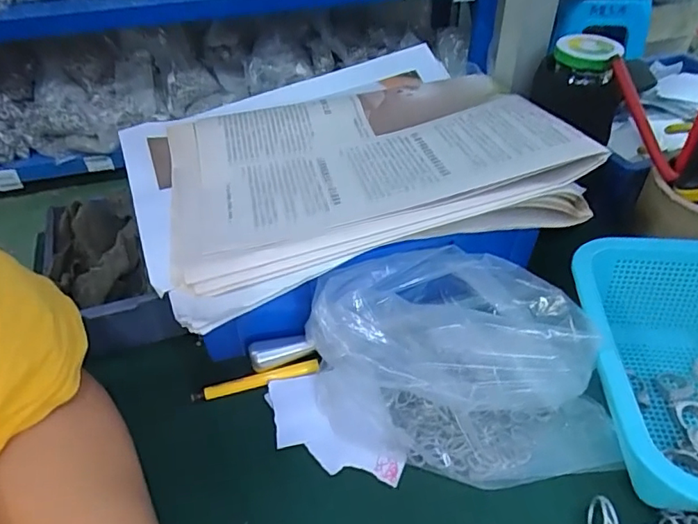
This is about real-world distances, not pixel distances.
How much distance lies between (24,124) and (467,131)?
224.7 cm

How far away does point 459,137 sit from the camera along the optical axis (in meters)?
0.392

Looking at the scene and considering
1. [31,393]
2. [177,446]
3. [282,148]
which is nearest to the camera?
[31,393]

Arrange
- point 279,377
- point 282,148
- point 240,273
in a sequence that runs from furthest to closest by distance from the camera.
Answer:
point 282,148 > point 279,377 > point 240,273

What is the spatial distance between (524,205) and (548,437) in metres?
0.151

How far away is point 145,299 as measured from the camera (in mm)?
376

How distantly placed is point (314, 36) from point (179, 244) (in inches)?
66.78

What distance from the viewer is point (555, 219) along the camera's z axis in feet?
1.182

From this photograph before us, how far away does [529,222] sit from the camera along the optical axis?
1.170 ft

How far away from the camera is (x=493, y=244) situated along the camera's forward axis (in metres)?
0.393

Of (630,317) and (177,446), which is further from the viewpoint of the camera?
(630,317)

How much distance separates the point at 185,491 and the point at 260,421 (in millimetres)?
62

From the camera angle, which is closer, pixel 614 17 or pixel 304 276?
pixel 304 276

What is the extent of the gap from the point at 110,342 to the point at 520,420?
296 mm

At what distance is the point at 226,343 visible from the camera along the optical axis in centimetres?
40.2

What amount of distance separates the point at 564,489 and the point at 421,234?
0.178m

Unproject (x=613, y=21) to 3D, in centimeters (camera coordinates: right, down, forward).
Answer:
(81.4, -74.0, 164.4)

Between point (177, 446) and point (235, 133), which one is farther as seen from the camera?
point (235, 133)

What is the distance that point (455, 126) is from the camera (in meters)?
0.406

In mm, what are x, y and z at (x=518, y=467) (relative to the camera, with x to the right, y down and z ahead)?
(106, 128, 334)

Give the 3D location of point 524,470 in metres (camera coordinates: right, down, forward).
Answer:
(0.110, 0.130, 0.333)

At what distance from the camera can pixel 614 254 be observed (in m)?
0.376

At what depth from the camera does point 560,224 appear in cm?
36.4
